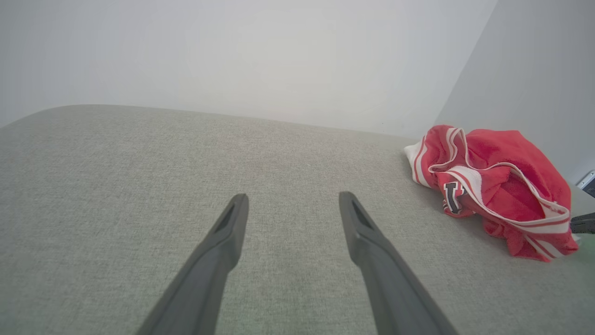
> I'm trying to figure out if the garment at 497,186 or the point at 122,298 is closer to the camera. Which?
the point at 122,298
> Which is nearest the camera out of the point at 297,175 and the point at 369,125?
the point at 297,175
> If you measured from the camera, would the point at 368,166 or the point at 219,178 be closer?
the point at 219,178
